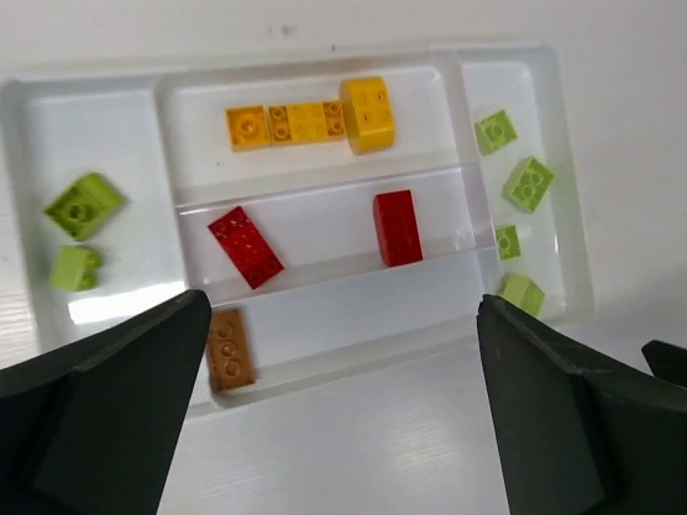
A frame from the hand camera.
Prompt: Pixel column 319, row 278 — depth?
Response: 42.6 cm

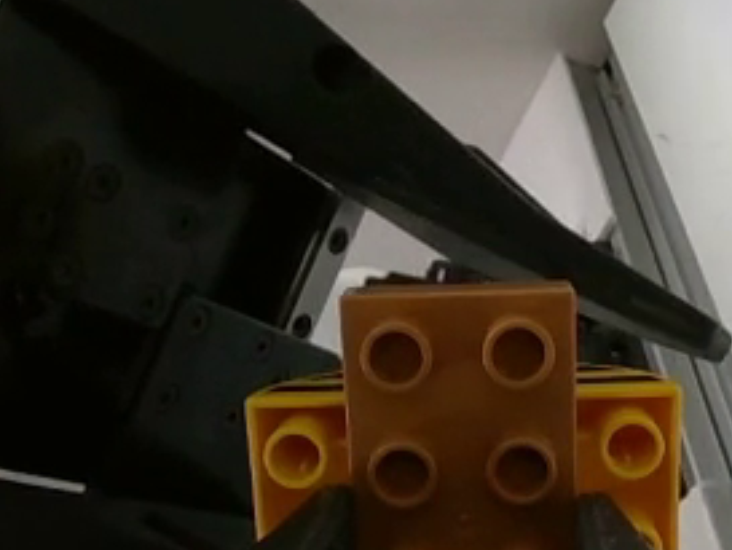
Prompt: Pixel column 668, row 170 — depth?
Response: 59.9 cm

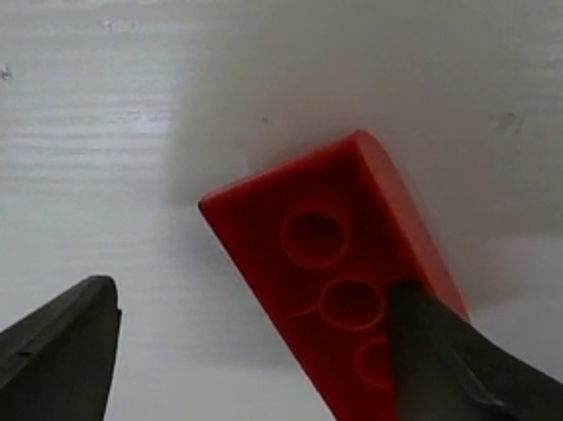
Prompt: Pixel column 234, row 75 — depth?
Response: 14.8 cm

